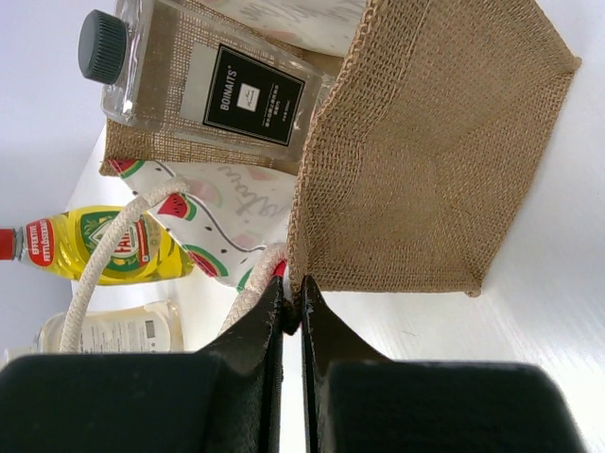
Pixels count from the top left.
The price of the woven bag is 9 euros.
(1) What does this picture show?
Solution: A black gripper is at the edge of a brown woven fabric bag with rope handles, with a clear bottle, a watermelon-patterned item and other bottles nearby.
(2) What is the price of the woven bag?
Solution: 9 euros
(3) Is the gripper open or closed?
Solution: The gripper is closed on the edge of the brown woven fabric.
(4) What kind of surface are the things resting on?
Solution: They are on a plain white surface.
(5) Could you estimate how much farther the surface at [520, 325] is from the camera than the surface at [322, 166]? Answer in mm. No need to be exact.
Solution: 78 mm.
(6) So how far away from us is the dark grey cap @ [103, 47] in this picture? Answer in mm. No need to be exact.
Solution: 186 mm.
